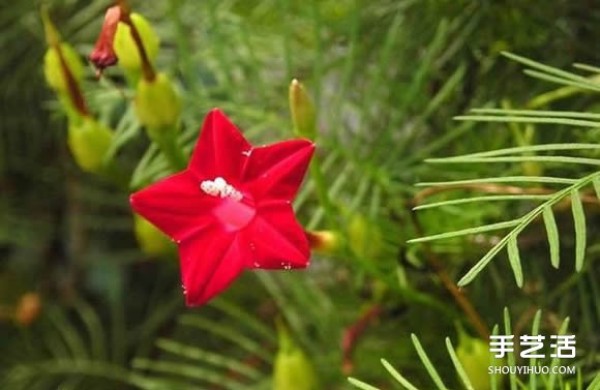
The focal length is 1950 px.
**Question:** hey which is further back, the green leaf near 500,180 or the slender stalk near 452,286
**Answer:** the slender stalk

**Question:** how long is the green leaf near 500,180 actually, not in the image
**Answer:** 18 millimetres

